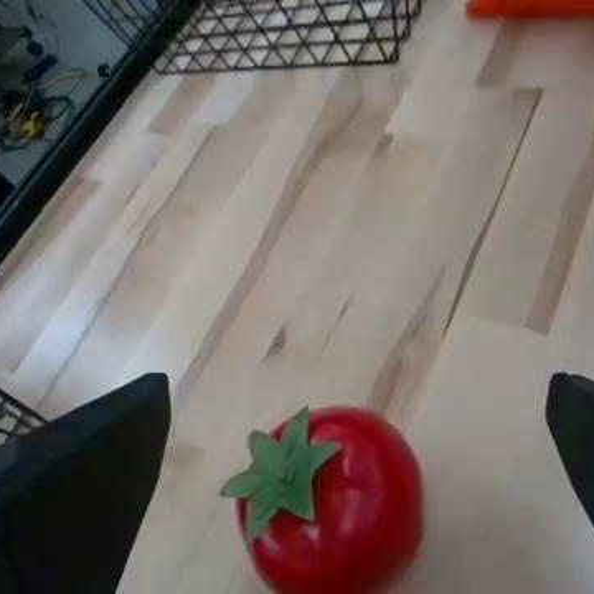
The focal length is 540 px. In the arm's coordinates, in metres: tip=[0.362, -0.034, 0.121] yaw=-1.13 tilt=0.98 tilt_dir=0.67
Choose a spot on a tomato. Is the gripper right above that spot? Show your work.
Tomato: at (334, 494)
Where the gripper would land: (446, 525)
Offset right in the image ≈ -0.028 m
Offset up in the image ≈ -0.001 m
Image right, in the arm's axes = (cos(yaw), sin(yaw)) = (cos(-1.13), sin(-1.13)) = (0.427, -0.904)
Image up, in the arm's axes = (-sin(yaw), cos(yaw)) = (0.904, 0.427)
Move = offset right * image right + offset up * image up = -0.028 * (0.427, -0.904) + (-0.001) * (0.904, 0.427) = (-0.013, 0.025) m
Target = tip + move = (0.362, -0.034) + (-0.013, 0.025) = (0.349, -0.009) m
Distance to move = sqrt((-0.013)^2 + 0.025^2) = 0.028 m
Lined up (within 0.02 m)? 0.028 >= 0.02, so no
